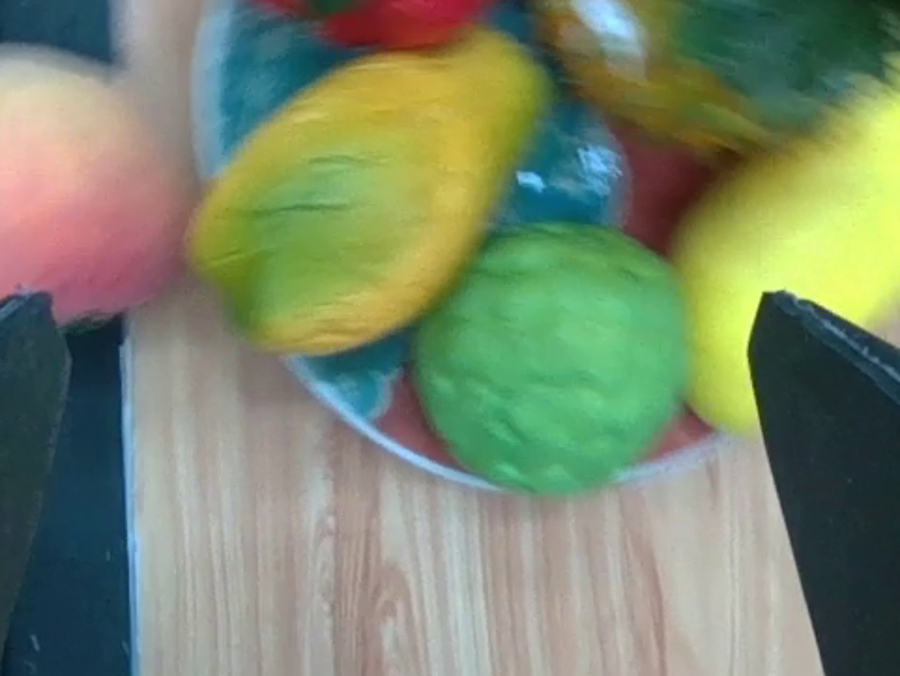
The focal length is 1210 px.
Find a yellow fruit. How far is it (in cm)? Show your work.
Location: (824, 223)
Edges: (752, 159), (886, 319)
Apparent size = √((886 − 752)² + (319 − 159)²) = 209 px
Real size ≈ 5.6 cm
Distance from the camera = focal length × real size ÷ apparent size = 1210 × 5.6 ÷ 209 = 32.4 cm
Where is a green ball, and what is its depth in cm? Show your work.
Location: (549, 349)
Edges: (467, 468), (648, 249)
Apparent size = √((648 − 467)² + (468 − 249)²) = 284 px
Real size ≈ 7.3 cm
Distance from the camera = focal length × real size ÷ apparent size = 1210 × 7.3 ÷ 284 = 31.1 cm
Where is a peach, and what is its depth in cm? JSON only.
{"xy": [32, 195], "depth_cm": 27.7}
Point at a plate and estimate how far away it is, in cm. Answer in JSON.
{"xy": [599, 176], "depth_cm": 36.1}
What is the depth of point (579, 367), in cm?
29.5
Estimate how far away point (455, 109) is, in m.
0.295
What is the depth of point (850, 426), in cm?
11.5
